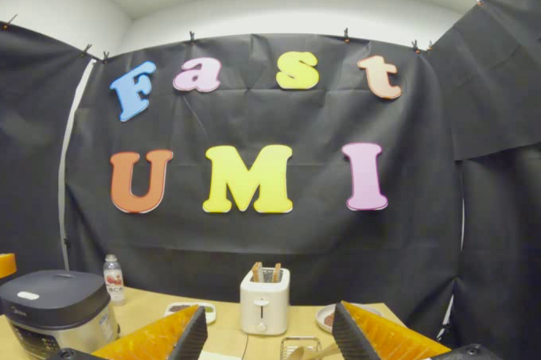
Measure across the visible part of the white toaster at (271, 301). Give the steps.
True size ~ 11.9 cm
Opposite edges: (240, 300), (288, 302)
Size in pixels = sqrt((288 - 240)**2 + (302 - 300)**2) = 48 px
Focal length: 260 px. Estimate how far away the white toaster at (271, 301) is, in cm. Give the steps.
Distance from the camera = focal length * true size / size in pixels = 260 * 11.9 / 48 = 64.5 cm
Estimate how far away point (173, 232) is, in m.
0.983
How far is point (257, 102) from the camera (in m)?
1.019
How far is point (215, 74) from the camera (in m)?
1.014
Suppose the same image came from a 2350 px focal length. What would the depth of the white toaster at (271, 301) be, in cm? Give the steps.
Distance from the camera = focal length * true size / size in pixels = 2350 * 11.9 / 48 = 582.6 cm
